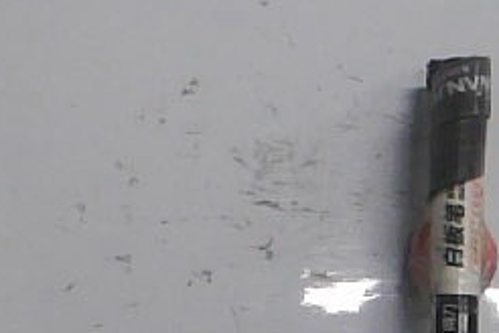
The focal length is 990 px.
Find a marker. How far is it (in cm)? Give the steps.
Pixel: (457, 82)
Edges: (431, 269), (481, 269)
Size in pixels = 481 - 431 = 50 px
Actual size: about 1.6 cm
Distance from the camera = focal length * actual size / size in pixels = 990 * 1.6 / 50 = 31.7 cm
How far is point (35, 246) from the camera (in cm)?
34.9
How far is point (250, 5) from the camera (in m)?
0.362
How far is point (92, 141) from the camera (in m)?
0.355
